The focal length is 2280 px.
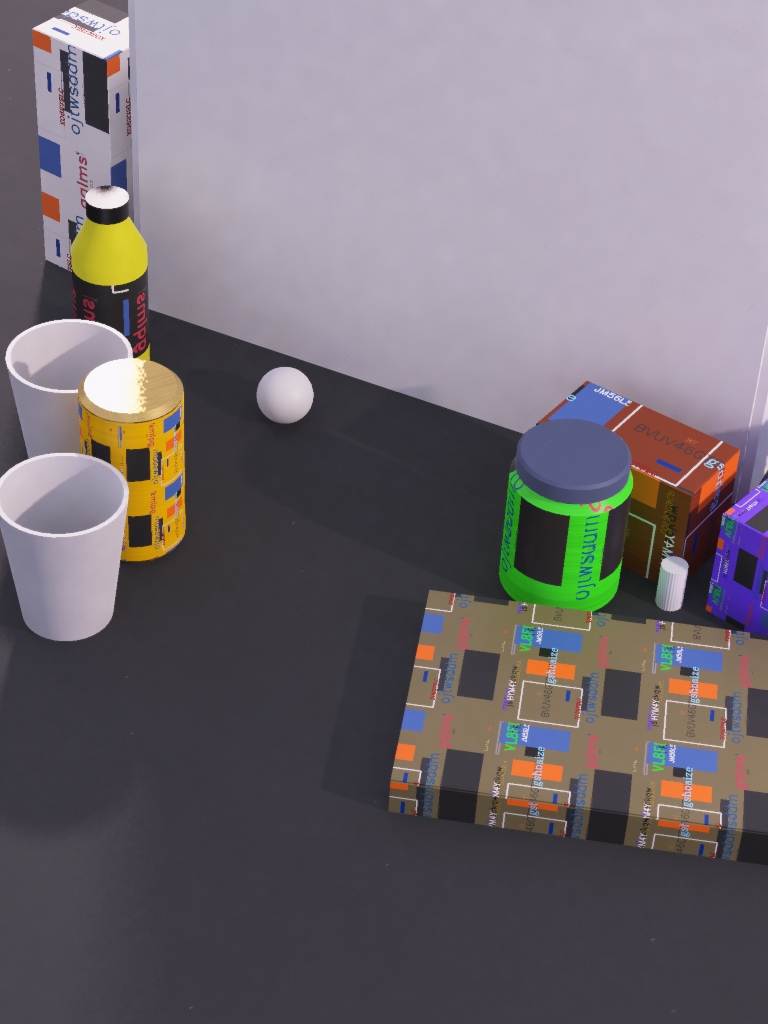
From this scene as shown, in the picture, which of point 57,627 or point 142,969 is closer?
point 142,969

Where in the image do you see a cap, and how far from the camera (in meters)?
[671, 583], 1.459 meters

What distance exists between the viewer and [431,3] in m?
1.446

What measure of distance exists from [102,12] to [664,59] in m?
0.464

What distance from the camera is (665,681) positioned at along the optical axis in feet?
4.547

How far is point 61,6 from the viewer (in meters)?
2.075

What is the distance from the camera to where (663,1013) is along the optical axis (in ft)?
4.014

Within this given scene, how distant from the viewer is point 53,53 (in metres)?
1.630

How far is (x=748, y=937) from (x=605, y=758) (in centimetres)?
13.5

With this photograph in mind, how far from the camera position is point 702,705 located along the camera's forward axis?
137.1 centimetres

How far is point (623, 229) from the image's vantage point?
147.7 centimetres

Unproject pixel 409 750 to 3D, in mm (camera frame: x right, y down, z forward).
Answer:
(15, 139, 1331)

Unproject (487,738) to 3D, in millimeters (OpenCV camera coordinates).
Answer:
(61, 133, 1341)

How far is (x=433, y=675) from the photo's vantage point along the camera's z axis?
1.381 m

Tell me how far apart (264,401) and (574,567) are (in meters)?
0.280

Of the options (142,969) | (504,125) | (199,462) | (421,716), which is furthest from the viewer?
(199,462)

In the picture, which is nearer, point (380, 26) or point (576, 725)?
point (576, 725)

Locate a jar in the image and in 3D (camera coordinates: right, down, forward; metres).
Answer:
(566, 515), at (0.112, 0.002, 1.404)

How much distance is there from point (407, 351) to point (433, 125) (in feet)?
0.607
